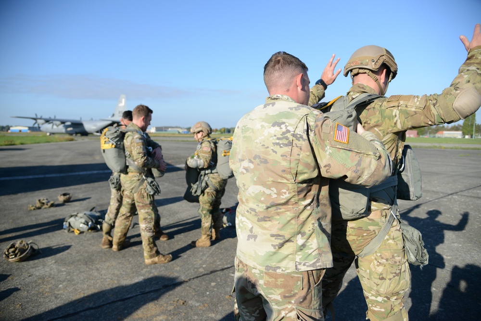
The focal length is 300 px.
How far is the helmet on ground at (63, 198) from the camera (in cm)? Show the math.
Edges: (57, 197), (71, 197)
Actual size ≈ 37.4 cm
Size in pixels = 71 - 57 = 14 px
Distance from the camera = focal length · actual size / size in pixels = 300 · 37.4 / 14 = 801.4 cm
